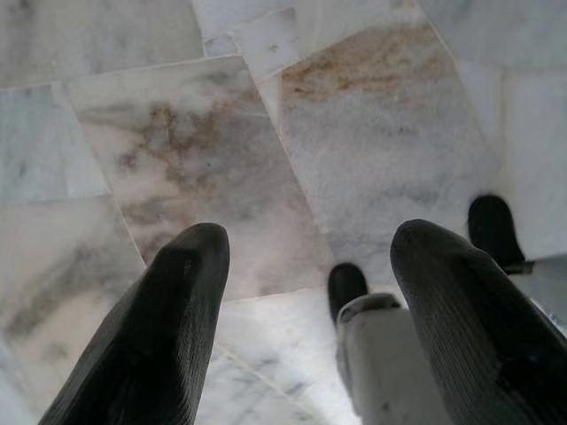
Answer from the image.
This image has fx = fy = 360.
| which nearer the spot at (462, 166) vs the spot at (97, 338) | The spot at (97, 338) |
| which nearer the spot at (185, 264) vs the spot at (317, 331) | The spot at (185, 264) |
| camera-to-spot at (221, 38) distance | 24.7 in |
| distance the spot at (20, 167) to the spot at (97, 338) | 30.2 in |
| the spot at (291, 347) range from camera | 25.9 in |
